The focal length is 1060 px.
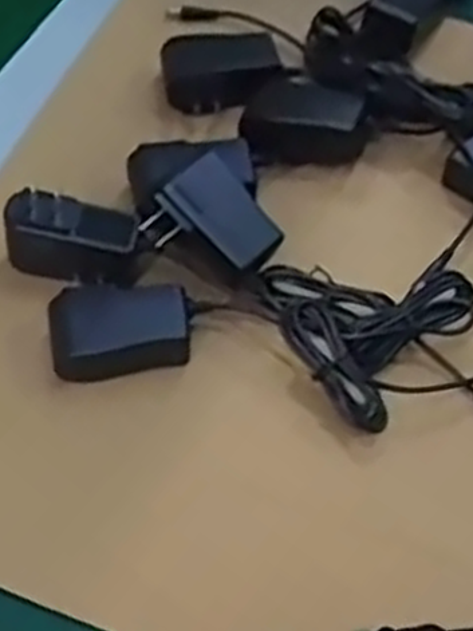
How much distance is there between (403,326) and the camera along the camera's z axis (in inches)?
22.37

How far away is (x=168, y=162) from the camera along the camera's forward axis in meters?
0.601

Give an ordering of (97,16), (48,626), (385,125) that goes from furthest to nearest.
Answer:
(97,16) > (385,125) > (48,626)

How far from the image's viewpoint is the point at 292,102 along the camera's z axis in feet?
2.146

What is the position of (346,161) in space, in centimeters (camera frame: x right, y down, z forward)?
(6.7, -9.3, 65.1)

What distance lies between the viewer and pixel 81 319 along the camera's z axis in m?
0.558

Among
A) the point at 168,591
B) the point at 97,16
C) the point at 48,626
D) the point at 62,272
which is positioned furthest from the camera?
the point at 97,16

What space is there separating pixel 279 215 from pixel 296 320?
4.81 inches

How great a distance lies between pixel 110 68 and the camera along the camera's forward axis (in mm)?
699

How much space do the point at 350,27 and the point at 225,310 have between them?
0.752ft

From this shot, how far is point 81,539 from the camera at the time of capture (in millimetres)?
545

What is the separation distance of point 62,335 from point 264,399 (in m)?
0.111

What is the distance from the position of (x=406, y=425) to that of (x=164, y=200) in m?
0.177

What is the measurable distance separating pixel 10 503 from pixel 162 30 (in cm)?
33.9

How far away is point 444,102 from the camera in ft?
2.117

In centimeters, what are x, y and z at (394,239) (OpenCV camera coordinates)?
(9.6, -4.6, 64.5)

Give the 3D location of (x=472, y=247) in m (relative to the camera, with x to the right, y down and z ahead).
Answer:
(0.140, -0.040, 0.628)

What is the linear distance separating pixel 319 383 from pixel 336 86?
8.40 inches

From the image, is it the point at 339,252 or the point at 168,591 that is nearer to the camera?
the point at 168,591

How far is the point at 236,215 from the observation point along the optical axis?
0.576 metres

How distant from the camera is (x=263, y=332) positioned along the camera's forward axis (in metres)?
0.579

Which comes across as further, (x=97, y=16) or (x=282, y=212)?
(x=97, y=16)

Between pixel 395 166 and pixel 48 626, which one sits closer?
pixel 48 626
